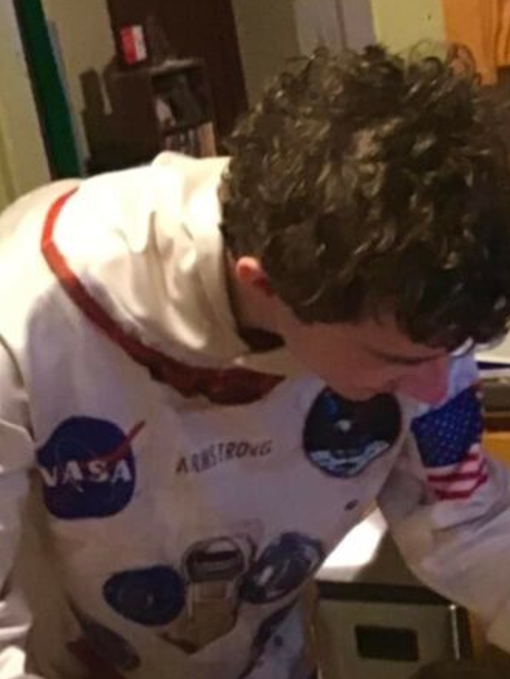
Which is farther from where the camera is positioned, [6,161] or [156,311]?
[6,161]

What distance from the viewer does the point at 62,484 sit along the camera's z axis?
1156 mm

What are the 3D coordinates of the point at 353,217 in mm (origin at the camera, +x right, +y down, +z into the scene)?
(62, -76, 951)

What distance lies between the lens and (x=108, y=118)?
4.07 metres

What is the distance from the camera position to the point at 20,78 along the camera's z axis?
2.81 meters

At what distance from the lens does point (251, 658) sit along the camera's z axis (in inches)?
51.7

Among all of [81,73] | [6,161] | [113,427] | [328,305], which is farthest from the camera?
[81,73]

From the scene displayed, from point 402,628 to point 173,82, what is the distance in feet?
8.23

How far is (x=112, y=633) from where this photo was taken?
1239 millimetres

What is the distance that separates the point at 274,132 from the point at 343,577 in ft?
3.44

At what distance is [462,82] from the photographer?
105 cm

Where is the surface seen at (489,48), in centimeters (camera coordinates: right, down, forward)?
(33, -41, 216)

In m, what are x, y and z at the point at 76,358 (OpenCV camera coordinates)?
(-0.13, 0.01, 1.13)

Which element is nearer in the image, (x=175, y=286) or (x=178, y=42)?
(x=175, y=286)

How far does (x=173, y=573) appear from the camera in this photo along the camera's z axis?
121 cm

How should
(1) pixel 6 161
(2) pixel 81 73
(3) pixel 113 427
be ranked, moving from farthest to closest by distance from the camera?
(2) pixel 81 73 > (1) pixel 6 161 > (3) pixel 113 427

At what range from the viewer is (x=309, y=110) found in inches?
40.3

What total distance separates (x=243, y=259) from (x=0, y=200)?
1838mm

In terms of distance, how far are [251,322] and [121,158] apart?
9.76 feet

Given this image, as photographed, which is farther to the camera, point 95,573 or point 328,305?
point 95,573

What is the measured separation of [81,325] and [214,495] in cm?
18

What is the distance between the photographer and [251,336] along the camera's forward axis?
1.12 metres

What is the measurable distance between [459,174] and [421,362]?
0.45 feet
